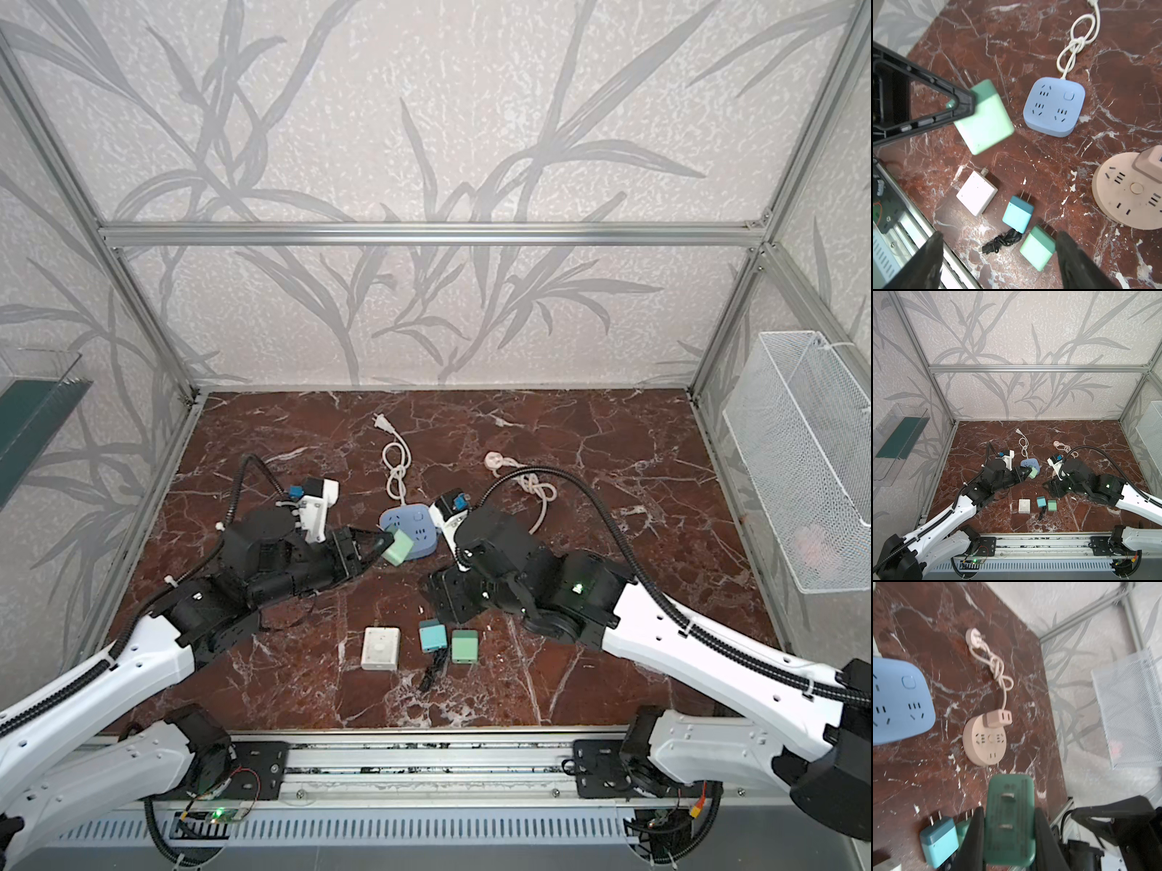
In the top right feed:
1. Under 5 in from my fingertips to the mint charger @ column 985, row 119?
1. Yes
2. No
1. Yes
